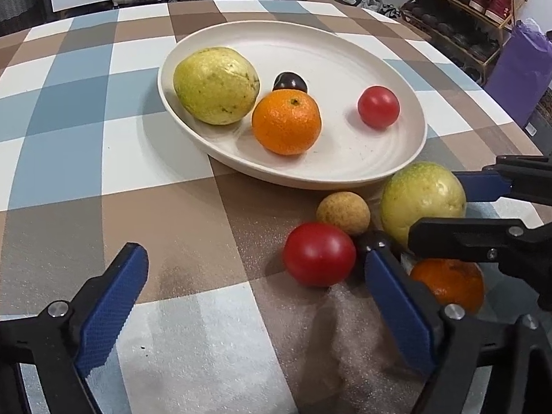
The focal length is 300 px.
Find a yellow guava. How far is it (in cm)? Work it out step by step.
Position in the image: (215, 85)
Edges: (181, 104), (254, 68)
Size in the image = √((254 − 181)² + (104 − 68)²) = 81 px
Actual size ≈ 4.8 cm
Depth = focal length × actual size / size in the image = 300 × 4.8 / 81 = 17.8 cm
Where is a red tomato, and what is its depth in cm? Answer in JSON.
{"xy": [379, 106], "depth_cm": 20.0}
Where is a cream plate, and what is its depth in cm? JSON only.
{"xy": [362, 53], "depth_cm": 26.0}
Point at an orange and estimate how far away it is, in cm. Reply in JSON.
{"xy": [450, 281], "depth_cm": 10.5}
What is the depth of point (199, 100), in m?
0.167
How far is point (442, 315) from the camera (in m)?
0.066
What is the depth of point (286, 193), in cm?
17.0
